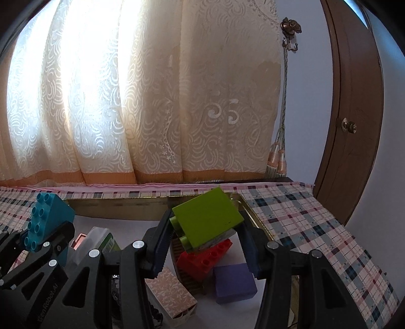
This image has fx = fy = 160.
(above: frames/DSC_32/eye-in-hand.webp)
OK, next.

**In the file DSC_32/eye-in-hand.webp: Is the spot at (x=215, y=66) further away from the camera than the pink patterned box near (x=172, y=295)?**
Yes

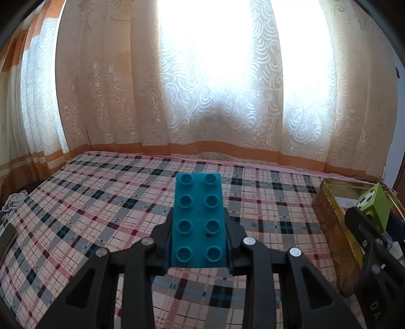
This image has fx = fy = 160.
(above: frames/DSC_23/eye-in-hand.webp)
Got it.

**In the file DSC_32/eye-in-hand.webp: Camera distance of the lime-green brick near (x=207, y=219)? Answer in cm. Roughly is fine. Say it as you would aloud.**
Ten centimetres

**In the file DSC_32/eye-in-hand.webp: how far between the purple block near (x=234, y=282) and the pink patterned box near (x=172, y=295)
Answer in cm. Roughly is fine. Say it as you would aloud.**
Six centimetres

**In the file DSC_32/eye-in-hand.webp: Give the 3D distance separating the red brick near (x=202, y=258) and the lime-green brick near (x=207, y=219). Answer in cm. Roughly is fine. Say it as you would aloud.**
Six centimetres

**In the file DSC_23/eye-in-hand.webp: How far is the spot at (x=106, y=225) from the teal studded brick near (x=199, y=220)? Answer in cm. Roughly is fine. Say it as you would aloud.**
Eighteen centimetres

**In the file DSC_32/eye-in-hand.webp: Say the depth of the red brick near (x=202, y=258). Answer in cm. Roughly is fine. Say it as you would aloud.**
Thirteen centimetres

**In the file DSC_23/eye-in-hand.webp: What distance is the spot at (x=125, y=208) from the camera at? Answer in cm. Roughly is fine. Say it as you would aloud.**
Twenty-three centimetres

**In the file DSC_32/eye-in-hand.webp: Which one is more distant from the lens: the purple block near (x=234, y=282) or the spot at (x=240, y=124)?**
The spot at (x=240, y=124)

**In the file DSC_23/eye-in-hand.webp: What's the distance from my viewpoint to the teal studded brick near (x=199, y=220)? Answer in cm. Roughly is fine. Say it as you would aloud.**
Nine centimetres

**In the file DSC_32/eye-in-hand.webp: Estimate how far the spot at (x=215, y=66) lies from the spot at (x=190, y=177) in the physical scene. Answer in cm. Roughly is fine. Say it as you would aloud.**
Twenty-three centimetres

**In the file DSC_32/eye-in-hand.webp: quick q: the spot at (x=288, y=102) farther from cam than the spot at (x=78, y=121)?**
Yes

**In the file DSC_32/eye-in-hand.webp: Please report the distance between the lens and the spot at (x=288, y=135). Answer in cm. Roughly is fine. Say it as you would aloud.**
Forty centimetres

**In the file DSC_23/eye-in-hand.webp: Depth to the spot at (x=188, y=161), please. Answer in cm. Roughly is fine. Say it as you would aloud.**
Thirty-six centimetres

